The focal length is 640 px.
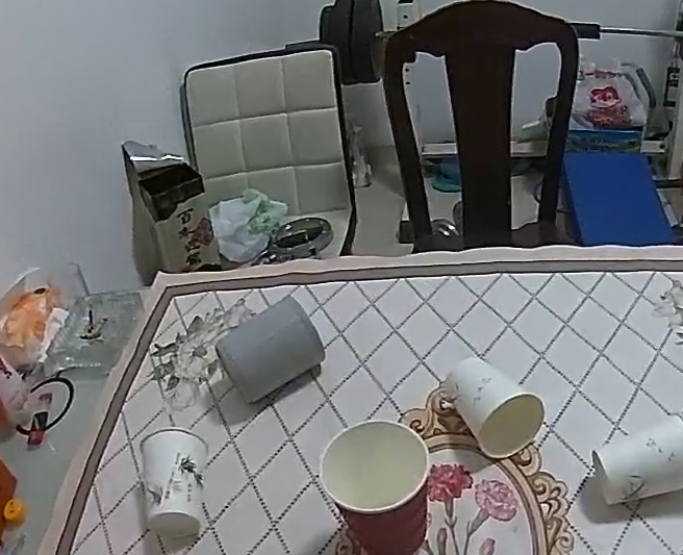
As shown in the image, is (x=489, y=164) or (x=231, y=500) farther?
(x=489, y=164)

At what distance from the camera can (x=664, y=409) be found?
592 millimetres

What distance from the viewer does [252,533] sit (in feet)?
1.900

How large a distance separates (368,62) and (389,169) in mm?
614

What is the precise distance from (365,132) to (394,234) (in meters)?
0.533

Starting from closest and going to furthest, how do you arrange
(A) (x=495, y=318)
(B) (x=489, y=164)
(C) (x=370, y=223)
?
1. (A) (x=495, y=318)
2. (B) (x=489, y=164)
3. (C) (x=370, y=223)

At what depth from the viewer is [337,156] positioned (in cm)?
158.1

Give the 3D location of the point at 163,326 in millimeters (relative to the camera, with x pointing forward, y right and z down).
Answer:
(870, -250, 59)

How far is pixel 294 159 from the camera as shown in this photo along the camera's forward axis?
160.5 centimetres

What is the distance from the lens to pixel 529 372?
2.203 ft

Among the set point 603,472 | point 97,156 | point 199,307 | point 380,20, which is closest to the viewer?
point 603,472

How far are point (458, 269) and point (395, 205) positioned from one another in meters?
1.605

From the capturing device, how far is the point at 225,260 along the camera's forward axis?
1457 mm

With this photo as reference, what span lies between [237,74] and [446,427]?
3.883 feet

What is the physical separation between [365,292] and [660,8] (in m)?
1.997

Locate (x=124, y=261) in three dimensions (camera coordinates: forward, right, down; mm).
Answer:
(1345, -477, -47)

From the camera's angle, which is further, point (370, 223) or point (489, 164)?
point (370, 223)

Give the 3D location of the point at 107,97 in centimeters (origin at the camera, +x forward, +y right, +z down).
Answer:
(125.2, -50.6, -38.0)

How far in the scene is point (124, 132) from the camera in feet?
4.373

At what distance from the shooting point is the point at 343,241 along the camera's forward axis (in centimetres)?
152.8

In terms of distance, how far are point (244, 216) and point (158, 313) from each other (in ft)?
2.085

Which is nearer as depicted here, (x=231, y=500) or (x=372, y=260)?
(x=231, y=500)

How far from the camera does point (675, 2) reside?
6.783ft
